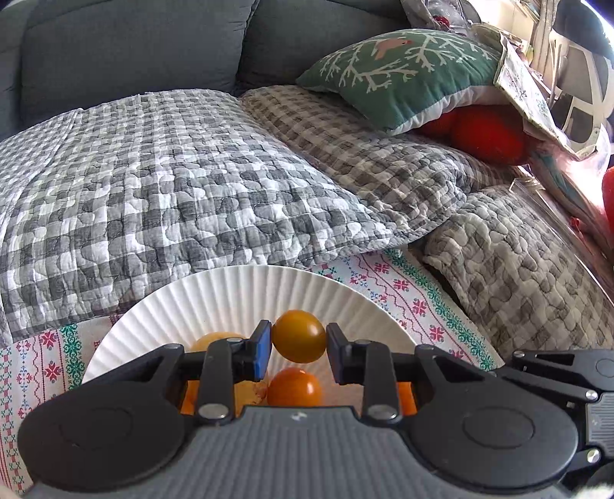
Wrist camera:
- How far from the camera would you say the grey checked quilt at pixel x=154, y=184 is?
A. 156 mm
B. 314 mm
C. 221 mm
- C
- How far from the camera would you say the yellow-orange tomato at pixel x=299, y=336 is?
A. 67 mm
B. 142 mm
- B
- How far from the camera would you say pixel x=454, y=223 is?
A. 720 mm
B. 434 mm
C. 262 mm
- C
- How far from the camera would you say pixel x=213, y=36 is?
A. 252 mm
B. 139 mm
C. 457 mm
- C
- How far from the camera would you say the green pillow at pixel x=403, y=73 is?
A. 621 mm
B. 304 mm
- B
- How far from the camera would you say the white ribbed plate at pixel x=238, y=292 is?
A. 305 mm
B. 189 mm
- B
- Depth of pixel x=327, y=122 minus depth of pixel x=332, y=299?
A. 68 mm
B. 124 mm
C. 224 mm
- C
